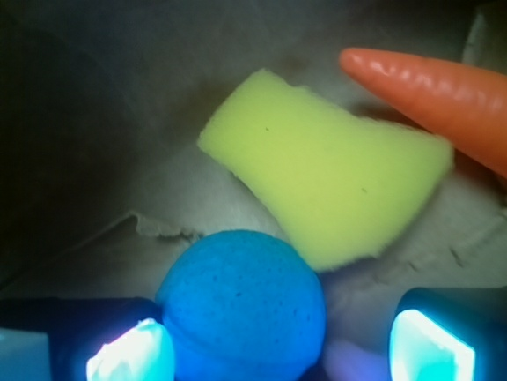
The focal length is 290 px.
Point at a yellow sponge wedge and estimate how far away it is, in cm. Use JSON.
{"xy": [326, 182], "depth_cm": 7.1}
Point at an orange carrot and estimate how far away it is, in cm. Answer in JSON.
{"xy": [466, 106], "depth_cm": 6.9}
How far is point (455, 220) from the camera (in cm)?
9.0
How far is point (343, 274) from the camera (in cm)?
9.2
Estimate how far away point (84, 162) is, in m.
0.094
